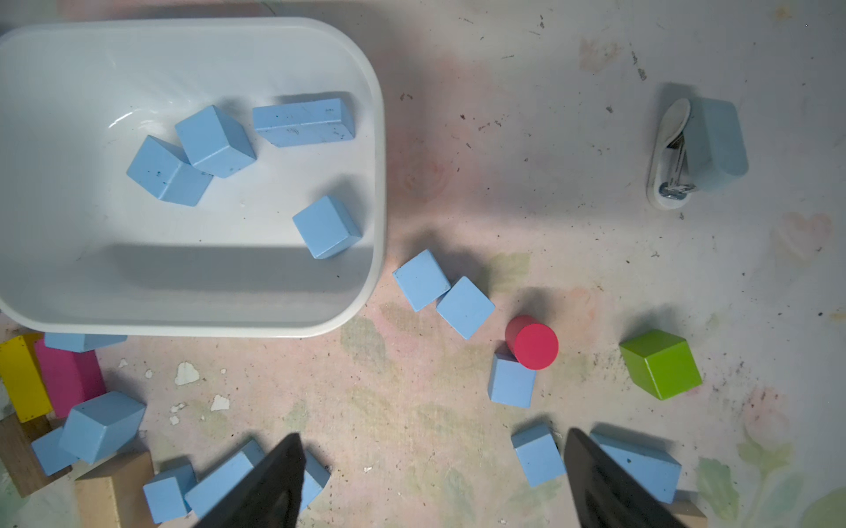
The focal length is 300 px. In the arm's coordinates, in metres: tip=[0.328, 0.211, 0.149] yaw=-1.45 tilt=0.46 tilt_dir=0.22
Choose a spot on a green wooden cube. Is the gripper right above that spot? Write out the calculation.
Green wooden cube: at (656, 354)
Going straight down, the gripper lands at: (438, 342)
Error right in the image: about 0.146 m
Error up in the image: about 0.000 m
Image right, in the arm's axes = (cos(yaw), sin(yaw)) = (cos(-1.45), sin(-1.45)) = (0.121, -0.993)
Image up, in the arm's axes = (-sin(yaw), cos(yaw)) = (0.993, 0.121)
Move = error right * image right + error up * image up = 0.146 * (0.121, -0.993) + 0.000 * (0.993, 0.121) = (0.018, -0.145) m
New position = tip + move = (0.328, 0.211) + (0.018, -0.145) = (0.346, 0.066) m
Length of the move = sqrt(0.018^2 + (-0.145)^2) = 0.146 m
Lined up (within 0.02 m)? 0.146 >= 0.02, so no
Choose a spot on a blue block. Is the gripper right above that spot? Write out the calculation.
Blue block: at (213, 136)
Going straight down, the gripper lands at: (438, 342)
Error right in the image: about -0.155 m
Error up in the image: about 0.138 m
Image right, in the arm's axes = (cos(yaw), sin(yaw)) = (cos(-1.45), sin(-1.45)) = (0.121, -0.993)
Image up, in the arm's axes = (-sin(yaw), cos(yaw)) = (0.993, 0.121)
Move = error right * image right + error up * image up = -0.155 * (0.121, -0.993) + 0.138 * (0.993, 0.121) = (0.118, 0.171) m
New position = tip + move = (0.328, 0.211) + (0.118, 0.171) = (0.446, 0.382) m
Length of the move = sqrt(0.118^2 + 0.171^2) = 0.208 m
Lined up (within 0.02 m)? 0.208 >= 0.02, so no
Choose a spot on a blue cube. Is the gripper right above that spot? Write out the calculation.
Blue cube: at (315, 122)
Going straight down, the gripper lands at: (438, 342)
Error right in the image: about -0.083 m
Error up in the image: about 0.146 m
Image right, in the arm's axes = (cos(yaw), sin(yaw)) = (cos(-1.45), sin(-1.45)) = (0.121, -0.993)
Image up, in the arm's axes = (-sin(yaw), cos(yaw)) = (0.993, 0.121)
Move = error right * image right + error up * image up = -0.083 * (0.121, -0.993) + 0.146 * (0.993, 0.121) = (0.135, 0.100) m
New position = tip + move = (0.328, 0.211) + (0.135, 0.100) = (0.463, 0.311) m
Length of the move = sqrt(0.135^2 + 0.100^2) = 0.168 m
Lined up (within 0.02 m)? 0.168 >= 0.02, so no
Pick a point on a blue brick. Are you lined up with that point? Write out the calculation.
Blue brick: at (104, 420)
Going straight down, the gripper lands at: (438, 342)
Error right in the image: about -0.246 m
Error up in the image: about -0.052 m
Image right, in the arm's axes = (cos(yaw), sin(yaw)) = (cos(-1.45), sin(-1.45)) = (0.121, -0.993)
Image up, in the arm's axes = (-sin(yaw), cos(yaw)) = (0.993, 0.121)
Move = error right * image right + error up * image up = -0.246 * (0.121, -0.993) + (-0.052) * (0.993, 0.121) = (-0.081, 0.238) m
New position = tip + move = (0.328, 0.211) + (-0.081, 0.238) = (0.247, 0.449) m
Length of the move = sqrt((-0.081)^2 + 0.238^2) = 0.251 m
Lined up (within 0.02 m)? 0.251 >= 0.02, so no
